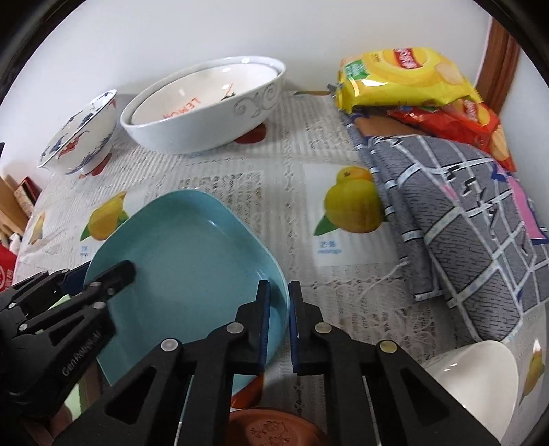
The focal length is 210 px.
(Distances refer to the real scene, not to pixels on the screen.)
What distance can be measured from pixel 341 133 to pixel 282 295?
19.3 centimetres

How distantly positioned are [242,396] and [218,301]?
6.7 centimetres

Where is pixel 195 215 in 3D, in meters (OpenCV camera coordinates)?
(-0.064, -0.014, 0.154)

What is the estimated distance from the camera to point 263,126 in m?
0.227

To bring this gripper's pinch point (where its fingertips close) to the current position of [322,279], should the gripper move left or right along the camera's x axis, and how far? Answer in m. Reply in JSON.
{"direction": "right", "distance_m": 0.028}

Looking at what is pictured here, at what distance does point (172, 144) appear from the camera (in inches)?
6.56

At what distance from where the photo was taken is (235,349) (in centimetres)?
6.8

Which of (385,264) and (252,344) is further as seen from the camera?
(385,264)

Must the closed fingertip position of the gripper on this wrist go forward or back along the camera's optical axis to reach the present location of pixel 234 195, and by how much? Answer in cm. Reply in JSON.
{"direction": "forward", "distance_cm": 4.4}

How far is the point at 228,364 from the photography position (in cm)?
6.0

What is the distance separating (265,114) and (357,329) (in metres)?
0.199

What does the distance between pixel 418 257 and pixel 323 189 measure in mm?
94

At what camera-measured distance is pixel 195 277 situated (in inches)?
5.46

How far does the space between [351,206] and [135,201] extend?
0.202 meters

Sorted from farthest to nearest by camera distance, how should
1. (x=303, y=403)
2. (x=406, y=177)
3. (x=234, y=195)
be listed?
(x=234, y=195)
(x=406, y=177)
(x=303, y=403)

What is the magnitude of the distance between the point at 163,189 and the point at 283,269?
0.139 meters

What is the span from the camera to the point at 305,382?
0.106m

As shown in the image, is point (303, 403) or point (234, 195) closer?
point (303, 403)

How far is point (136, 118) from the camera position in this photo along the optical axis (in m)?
0.178

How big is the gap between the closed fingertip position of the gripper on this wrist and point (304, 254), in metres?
0.033

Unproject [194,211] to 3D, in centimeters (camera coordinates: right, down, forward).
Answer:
(-6.5, -1.7, 15.3)

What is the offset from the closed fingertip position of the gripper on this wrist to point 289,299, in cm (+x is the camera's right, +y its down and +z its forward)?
(0.4, -0.2, -2.2)

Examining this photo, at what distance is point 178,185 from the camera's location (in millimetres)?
182

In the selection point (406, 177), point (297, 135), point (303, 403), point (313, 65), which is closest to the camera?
point (303, 403)

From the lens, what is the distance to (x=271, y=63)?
19.9 cm

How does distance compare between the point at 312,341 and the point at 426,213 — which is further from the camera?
the point at 426,213

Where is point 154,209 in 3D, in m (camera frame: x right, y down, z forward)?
(-0.096, -0.019, 0.142)
